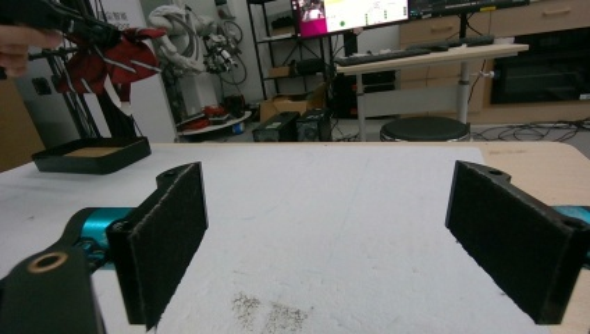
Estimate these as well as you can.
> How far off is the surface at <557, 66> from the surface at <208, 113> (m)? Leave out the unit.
2.904
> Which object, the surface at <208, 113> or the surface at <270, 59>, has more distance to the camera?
surface at <270, 59>
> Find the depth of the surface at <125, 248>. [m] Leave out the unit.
0.062
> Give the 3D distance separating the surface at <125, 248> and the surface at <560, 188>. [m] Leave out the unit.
0.349
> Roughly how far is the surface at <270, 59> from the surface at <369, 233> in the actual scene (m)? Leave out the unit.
3.523
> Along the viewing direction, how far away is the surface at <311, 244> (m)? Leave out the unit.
0.237
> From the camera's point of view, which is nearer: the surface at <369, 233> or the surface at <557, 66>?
surface at <369, 233>
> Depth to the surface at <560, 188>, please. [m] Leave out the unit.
0.274
